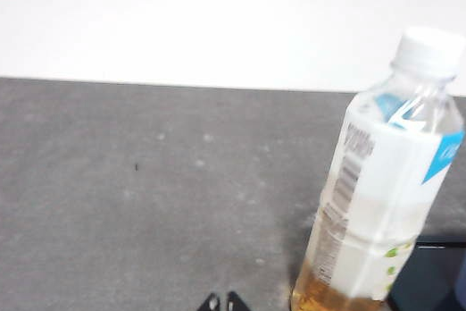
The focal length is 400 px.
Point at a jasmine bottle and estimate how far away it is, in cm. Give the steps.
Position in the image: (373, 198)
Edge pixels: (331, 163), (430, 208)
Apparent span = √((430 − 331)² + (208 − 163)²) = 109 px
Real span ≈ 6.0 cm
Distance = focal length × real span / apparent span = 400 × 6.0 / 109 = 22.0 cm
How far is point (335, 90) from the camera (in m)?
0.758
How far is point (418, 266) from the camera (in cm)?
37.6
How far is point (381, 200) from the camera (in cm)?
22.0
